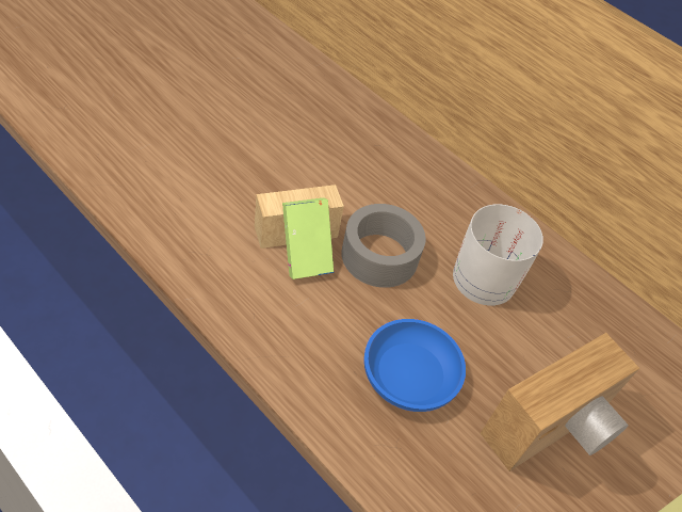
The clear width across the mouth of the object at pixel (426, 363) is 113 mm.
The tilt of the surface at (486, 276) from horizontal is 89°.
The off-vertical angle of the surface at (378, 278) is 0°.
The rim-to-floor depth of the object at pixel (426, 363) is 24 mm.
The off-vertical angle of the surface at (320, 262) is 39°.
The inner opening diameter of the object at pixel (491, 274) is 90 mm.
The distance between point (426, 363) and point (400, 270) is 124 mm.
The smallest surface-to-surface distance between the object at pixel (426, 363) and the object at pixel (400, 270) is 67 mm.
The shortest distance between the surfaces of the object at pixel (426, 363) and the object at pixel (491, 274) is 83 mm.
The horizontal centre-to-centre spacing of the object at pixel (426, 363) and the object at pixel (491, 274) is 188 mm.
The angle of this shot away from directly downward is 39°.
